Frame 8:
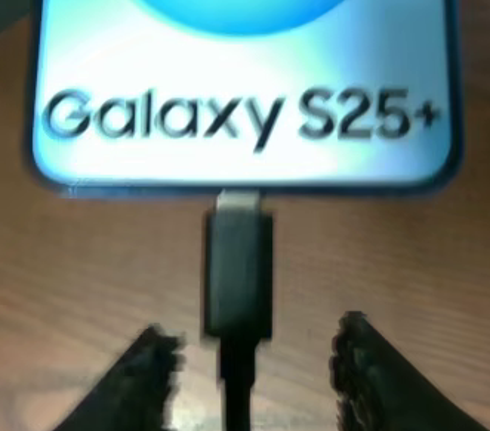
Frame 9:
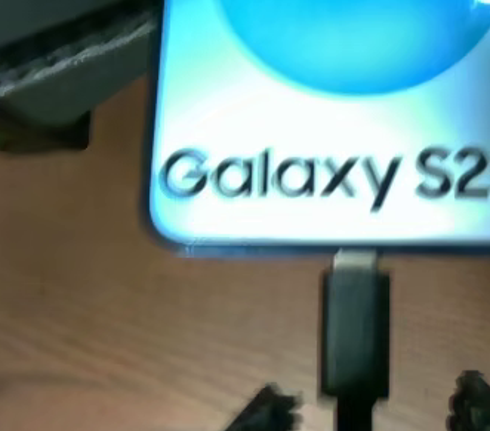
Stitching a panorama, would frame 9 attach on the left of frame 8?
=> yes
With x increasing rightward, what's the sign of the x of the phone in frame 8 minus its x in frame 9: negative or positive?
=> negative
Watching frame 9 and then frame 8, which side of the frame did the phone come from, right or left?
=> right
